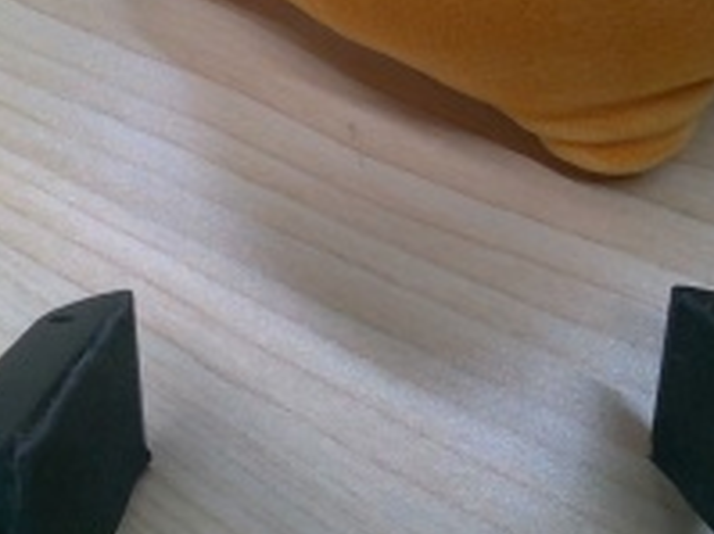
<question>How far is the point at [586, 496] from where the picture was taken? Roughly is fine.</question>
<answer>about 10 centimeters</answer>
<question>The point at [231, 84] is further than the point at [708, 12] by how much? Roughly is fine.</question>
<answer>about 5 centimeters</answer>
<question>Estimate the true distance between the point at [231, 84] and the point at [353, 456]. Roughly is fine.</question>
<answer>about 7 centimeters</answer>
